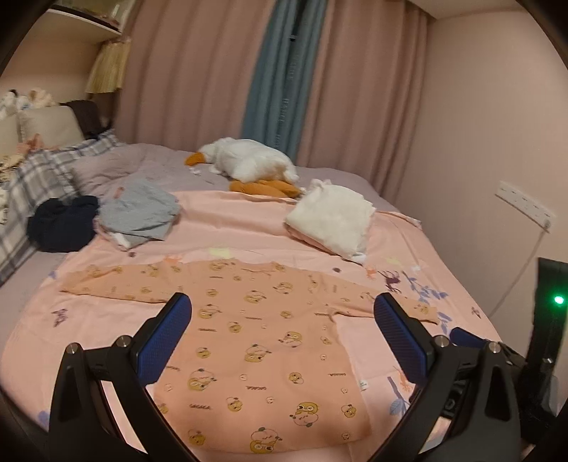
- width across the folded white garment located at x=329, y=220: 26.6 cm
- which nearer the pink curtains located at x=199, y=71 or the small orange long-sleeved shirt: The small orange long-sleeved shirt
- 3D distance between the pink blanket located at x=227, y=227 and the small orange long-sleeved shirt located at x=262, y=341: 44.1 cm
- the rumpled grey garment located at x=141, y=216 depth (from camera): 58.3 cm
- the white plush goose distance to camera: 90.9 cm
